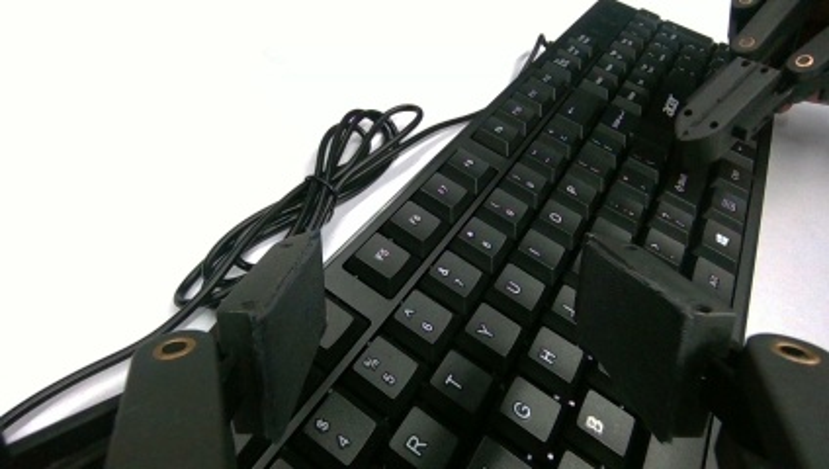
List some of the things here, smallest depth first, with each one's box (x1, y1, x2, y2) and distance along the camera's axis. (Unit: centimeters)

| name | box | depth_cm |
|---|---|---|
| black keyboard | [237, 0, 768, 469] | 12.8 |
| black coiled cable | [0, 104, 475, 430] | 18.9 |

